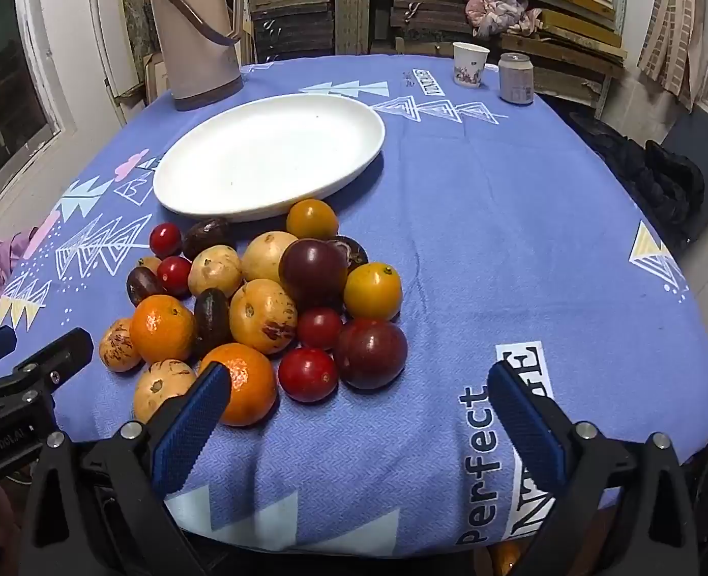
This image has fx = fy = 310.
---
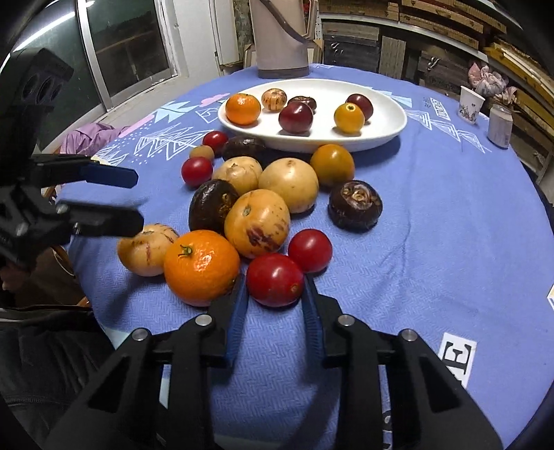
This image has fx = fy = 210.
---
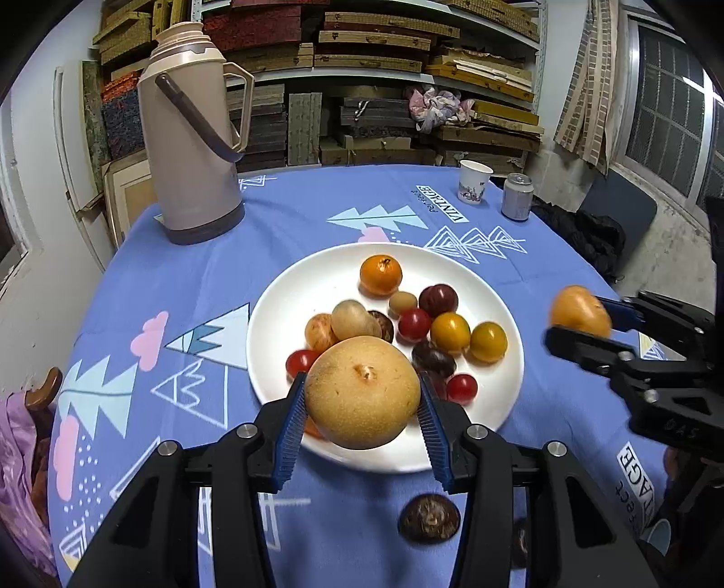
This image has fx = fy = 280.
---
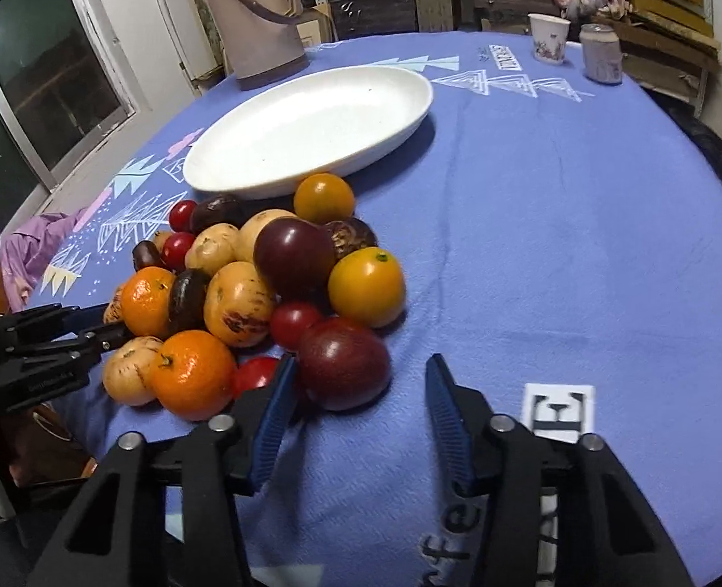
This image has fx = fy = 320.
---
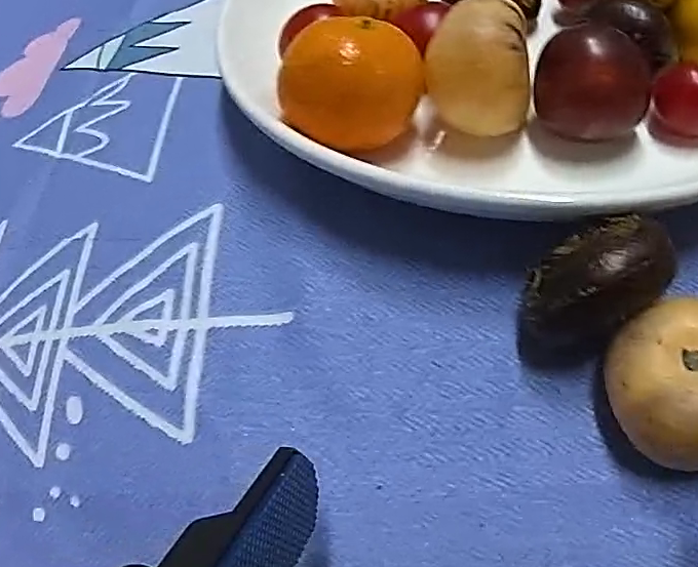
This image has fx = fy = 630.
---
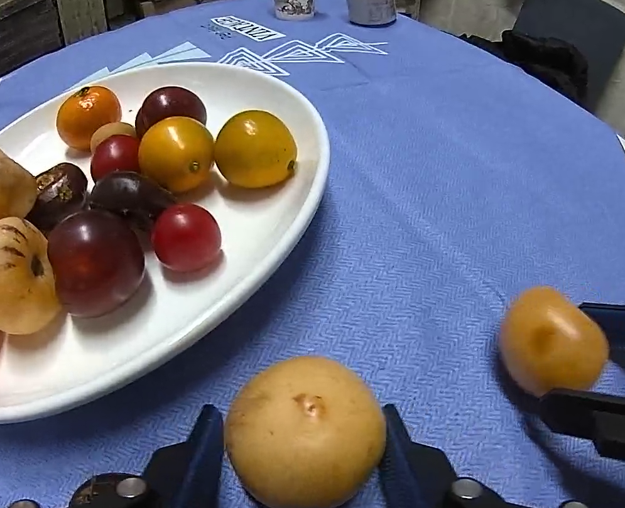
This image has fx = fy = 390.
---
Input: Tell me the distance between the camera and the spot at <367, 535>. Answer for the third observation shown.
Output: 15.1 cm.
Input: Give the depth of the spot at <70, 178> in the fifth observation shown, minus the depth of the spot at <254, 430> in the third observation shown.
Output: 17.6 cm.
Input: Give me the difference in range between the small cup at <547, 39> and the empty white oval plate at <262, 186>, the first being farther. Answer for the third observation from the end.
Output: 11.9 cm.
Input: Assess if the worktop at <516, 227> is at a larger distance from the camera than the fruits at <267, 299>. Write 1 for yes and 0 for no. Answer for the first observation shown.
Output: 1
